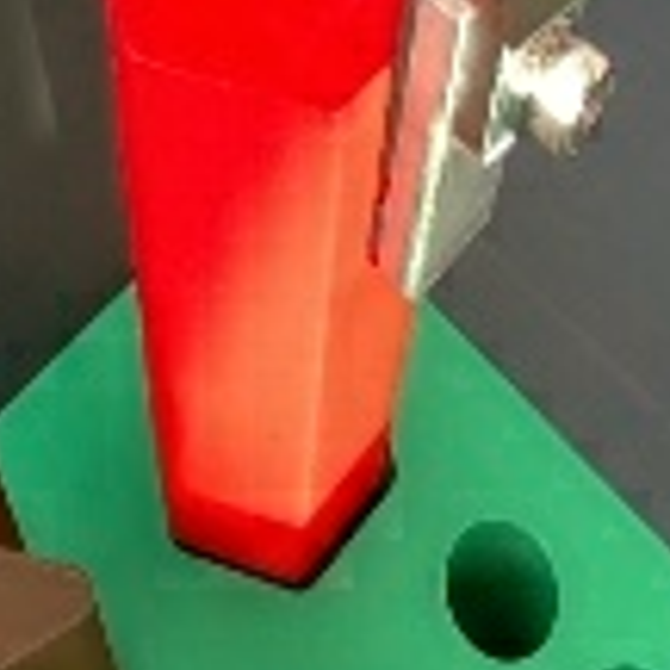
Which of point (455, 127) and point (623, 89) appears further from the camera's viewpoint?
point (623, 89)

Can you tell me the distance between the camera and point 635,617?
0.197m

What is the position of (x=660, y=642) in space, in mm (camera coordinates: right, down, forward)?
(62, 44, 195)

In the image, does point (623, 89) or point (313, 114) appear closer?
point (313, 114)

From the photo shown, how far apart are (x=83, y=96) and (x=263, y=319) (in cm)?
12.0

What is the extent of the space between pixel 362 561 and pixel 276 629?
0.020 m

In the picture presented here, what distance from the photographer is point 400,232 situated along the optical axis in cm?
12.2

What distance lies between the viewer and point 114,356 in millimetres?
212

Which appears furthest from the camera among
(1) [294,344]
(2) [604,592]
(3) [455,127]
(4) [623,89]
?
(4) [623,89]

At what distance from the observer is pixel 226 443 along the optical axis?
0.543 feet

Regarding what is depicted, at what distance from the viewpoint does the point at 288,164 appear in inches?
4.66

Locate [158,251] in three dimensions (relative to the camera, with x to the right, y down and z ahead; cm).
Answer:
(-2.5, -0.9, 13.7)

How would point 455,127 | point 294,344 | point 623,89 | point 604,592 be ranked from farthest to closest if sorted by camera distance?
point 623,89, point 604,592, point 294,344, point 455,127

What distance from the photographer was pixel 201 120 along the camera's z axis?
0.387ft

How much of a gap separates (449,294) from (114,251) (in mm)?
98

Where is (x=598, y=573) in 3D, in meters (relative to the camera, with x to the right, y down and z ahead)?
(0.052, 0.035, 0.200)

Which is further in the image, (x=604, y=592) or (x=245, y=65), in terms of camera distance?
(x=604, y=592)

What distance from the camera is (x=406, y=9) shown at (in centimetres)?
11.0

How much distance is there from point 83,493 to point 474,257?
138 mm

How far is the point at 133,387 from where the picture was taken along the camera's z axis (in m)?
0.210

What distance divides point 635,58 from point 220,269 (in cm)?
23.4

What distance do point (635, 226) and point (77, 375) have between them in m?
0.175

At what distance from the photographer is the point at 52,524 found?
0.196 m
